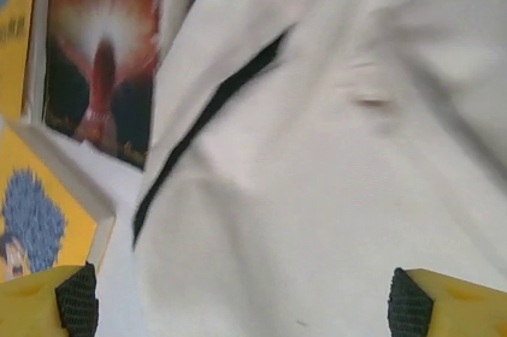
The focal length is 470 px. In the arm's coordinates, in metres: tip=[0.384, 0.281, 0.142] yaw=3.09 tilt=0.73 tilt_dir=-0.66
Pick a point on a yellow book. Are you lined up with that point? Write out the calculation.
Yellow book: pixel (48, 219)
Where the gripper would land if lowered straight down: (412, 192)
Offset right in the picture ≈ -0.265 m
Offset up in the picture ≈ -0.060 m
Picture right, in the arm's axes = (cos(yaw), sin(yaw)) = (cos(3.09), sin(3.09)) = (-0.999, 0.052)
Picture up, in the arm's axes = (-sin(yaw), cos(yaw)) = (-0.052, -0.999)
Move = offset right · picture right + offset up · picture up = -0.265 · (-0.999, 0.052) + (-0.060) · (-0.052, -0.999) = (0.268, 0.046) m
Target = tip + move = (0.384, 0.281) + (0.268, 0.046) = (0.652, 0.327) m
Length of the move = √(0.268² + 0.046²) = 0.272 m
Lined up (within 0.02 m)? 0.272 ≥ 0.02, so no
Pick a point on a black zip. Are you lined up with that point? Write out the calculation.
Black zip: pixel (230, 87)
Where the gripper would land if lowered straight down: (412, 192)
Offset right in the picture ≈ -0.083 m
Offset up in the picture ≈ 0.040 m
Picture right, in the arm's axes = (cos(yaw), sin(yaw)) = (cos(3.09), sin(3.09)) = (-0.999, 0.052)
Picture up, in the arm's axes = (-sin(yaw), cos(yaw)) = (-0.052, -0.999)
Move = offset right · picture right + offset up · picture up = -0.083 · (-0.999, 0.052) + 0.040 · (-0.052, -0.999) = (0.081, -0.044) m
Target = tip + move = (0.384, 0.281) + (0.081, -0.044) = (0.465, 0.237) m
Length of the move = √(0.081² + (-0.044)²) = 0.092 m
Lined up (within 0.02 m)? 0.092 ≥ 0.02, so no
